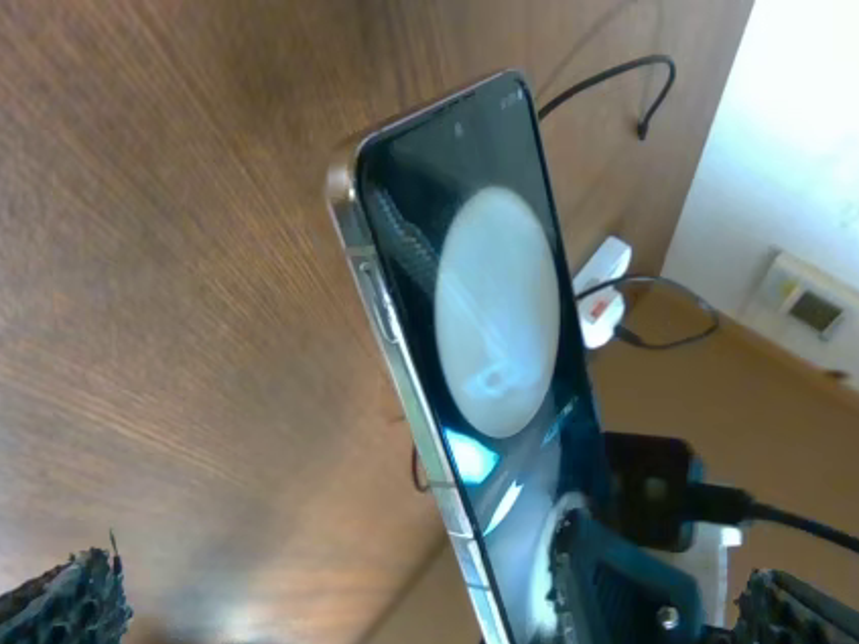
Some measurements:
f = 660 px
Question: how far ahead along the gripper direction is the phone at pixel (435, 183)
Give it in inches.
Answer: 2.3 in.

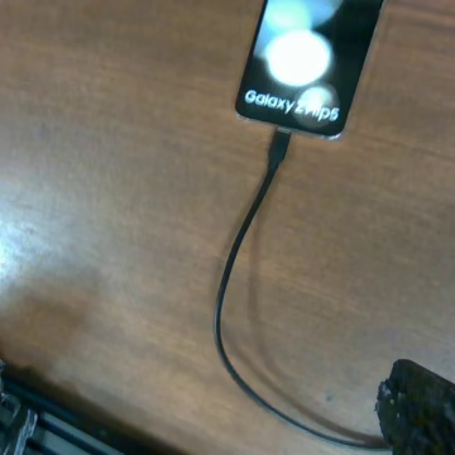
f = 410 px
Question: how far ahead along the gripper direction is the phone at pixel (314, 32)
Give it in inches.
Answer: 8.3 in.

